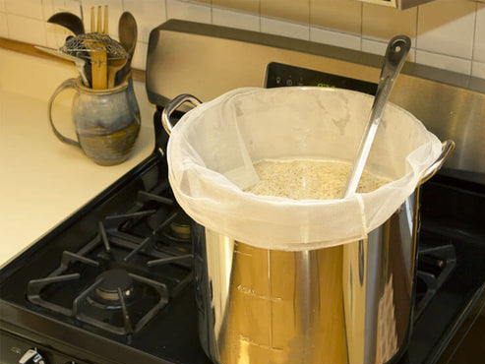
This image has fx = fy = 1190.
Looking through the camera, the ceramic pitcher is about 224 cm away.
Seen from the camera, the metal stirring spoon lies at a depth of 176 cm.
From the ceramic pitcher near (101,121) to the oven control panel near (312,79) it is 43 cm.
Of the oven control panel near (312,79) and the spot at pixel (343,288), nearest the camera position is the spot at pixel (343,288).
